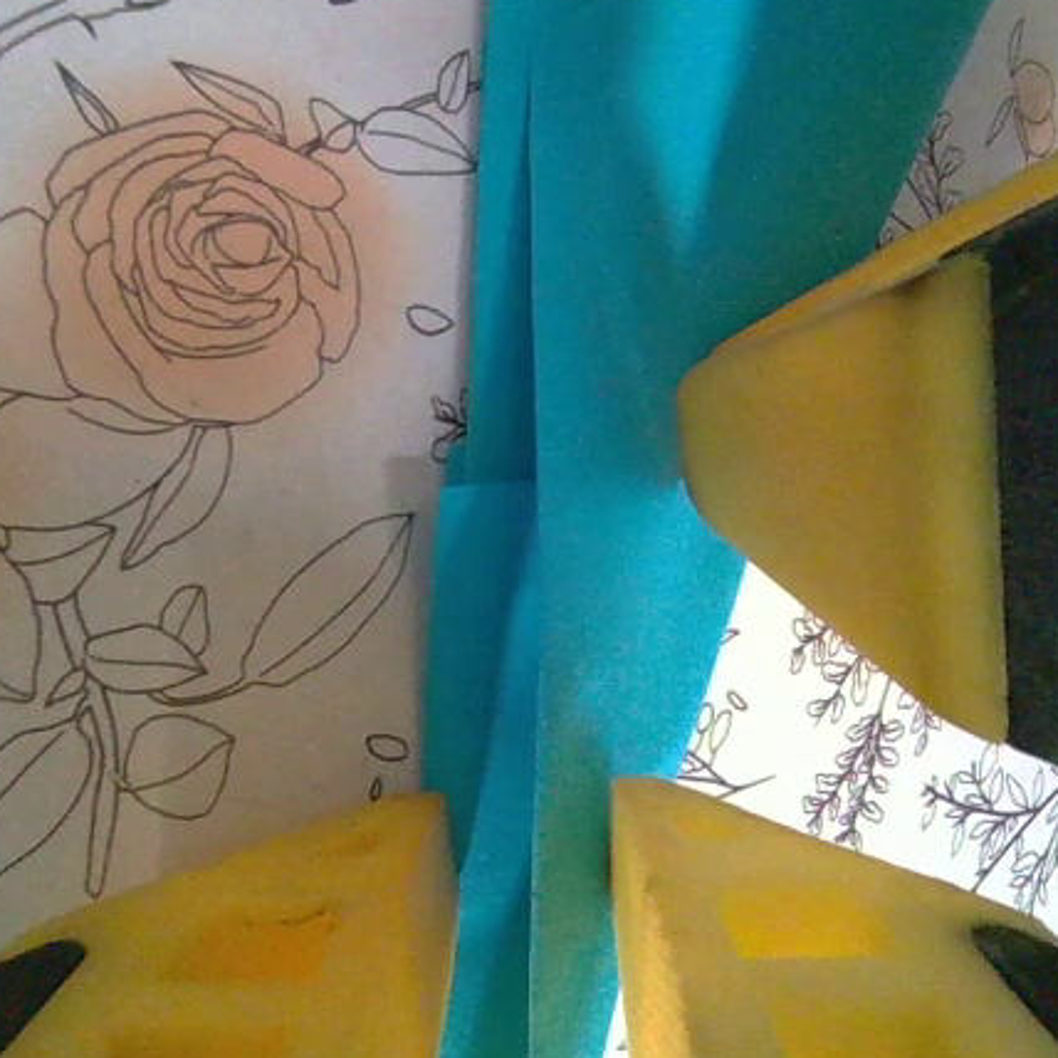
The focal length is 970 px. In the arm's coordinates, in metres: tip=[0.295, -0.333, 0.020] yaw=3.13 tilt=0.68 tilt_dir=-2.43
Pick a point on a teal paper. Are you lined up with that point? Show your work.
Teal paper: at (732, 107)
Where the gripper would land if it went straight down: (526, 830)
Offset right in the picture ≈ 0.027 m
Offset up in the picture ≈ 0.074 m
Picture right, in the arm's axes = (cos(yaw), sin(yaw)) = (cos(3.13), sin(3.13)) = (-1.000, 0.012)
Picture up, in the arm's axes = (-sin(yaw), cos(yaw)) = (-0.012, -1.000)
Move = offset right × picture right + offset up × picture up = 0.027 × (-1.000, 0.012) + 0.074 × (-0.012, -1.000) = (-0.028, -0.074) m
New position = tip + move = (0.295, -0.333) + (-0.028, -0.074) = (0.267, -0.407) m
Length of the move = √((-0.028)² + (-0.074)²) = 0.079 m
Lined up (within 0.02 m)? 0.079 ≥ 0.02, so no
